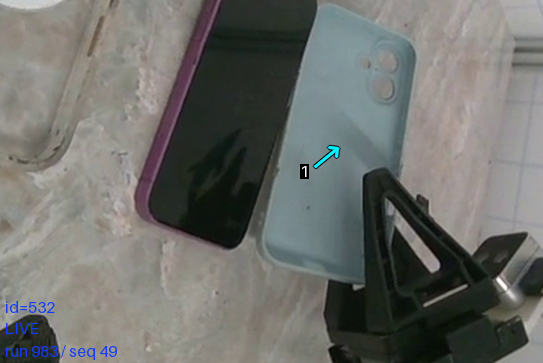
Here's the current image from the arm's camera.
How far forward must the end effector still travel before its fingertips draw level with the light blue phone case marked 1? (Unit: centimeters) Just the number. 22.1
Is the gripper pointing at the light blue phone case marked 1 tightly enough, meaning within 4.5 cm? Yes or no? No
